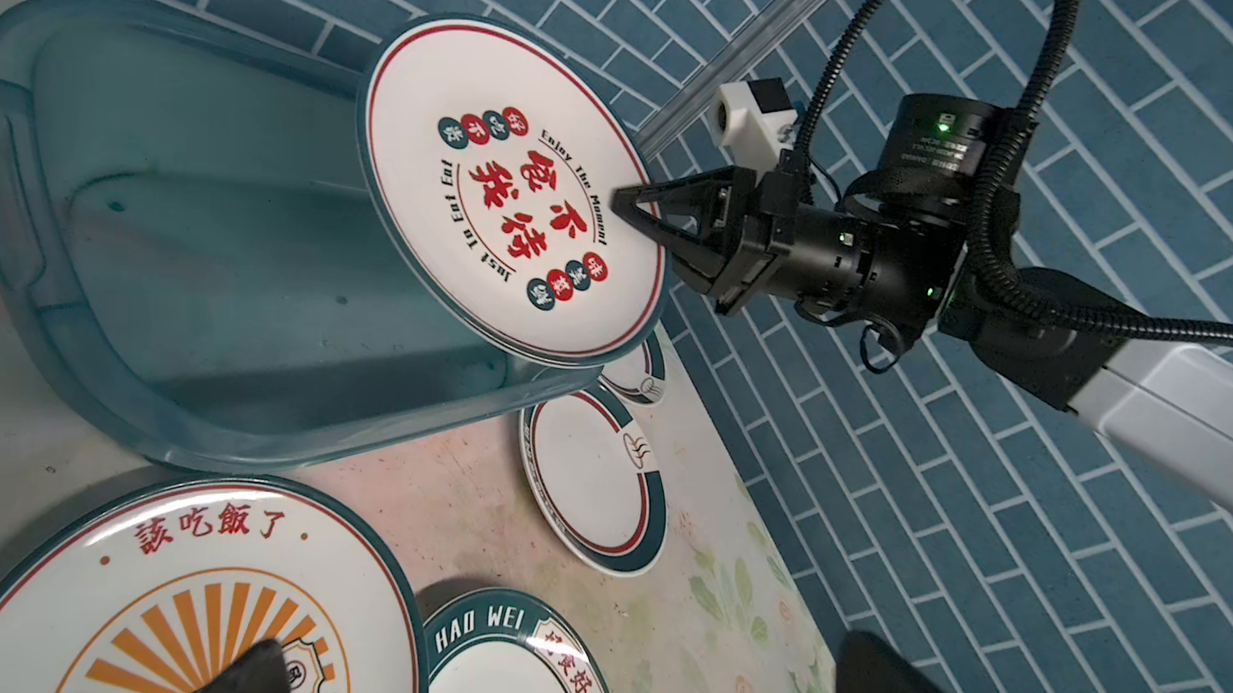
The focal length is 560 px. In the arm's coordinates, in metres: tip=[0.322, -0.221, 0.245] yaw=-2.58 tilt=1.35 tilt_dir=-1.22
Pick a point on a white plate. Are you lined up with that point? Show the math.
White plate: at (189, 572)
Where the gripper would land if lowered straight down: below the image
Offset right in the image ≈ -0.022 m
Offset up in the image ≈ 0.080 m
Image right, in the arm's axes = (cos(yaw), sin(yaw)) = (cos(-2.58), sin(-2.58)) = (-0.846, -0.533)
Image up, in the arm's axes = (-sin(yaw), cos(yaw)) = (0.533, -0.846)
Move = offset right · image right + offset up · image up = -0.022 · (-0.846, -0.533) + 0.080 · (0.533, -0.846) = (0.061, -0.056) m
Goal = tip + move = (0.322, -0.221) + (0.061, -0.056) = (0.383, -0.277) m
Length of the move = √(0.061² + (-0.056)²) = 0.083 m
Lined up (within 0.02 m)? 0.083 ≥ 0.02, so no
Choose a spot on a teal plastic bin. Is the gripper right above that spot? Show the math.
Teal plastic bin: at (223, 311)
Where the gripper would land if lowered straight down: below the image
Offset right in the image ≈ -0.064 m
Offset up in the image ≈ 0.212 m
Image right, in the arm's axes = (cos(yaw), sin(yaw)) = (cos(-2.58), sin(-2.58)) = (-0.846, -0.533)
Image up, in the arm's axes = (-sin(yaw), cos(yaw)) = (0.533, -0.846)
Move = offset right · image right + offset up · image up = -0.064 · (-0.846, -0.533) + 0.212 · (0.533, -0.846) = (0.167, -0.145) m
Goal = tip + move = (0.322, -0.221) + (0.167, -0.145) = (0.489, -0.366) m
Length of the move = √(0.167² + (-0.145)²) = 0.221 m
Lined up (within 0.02 m)? 0.221 ≥ 0.02, so no
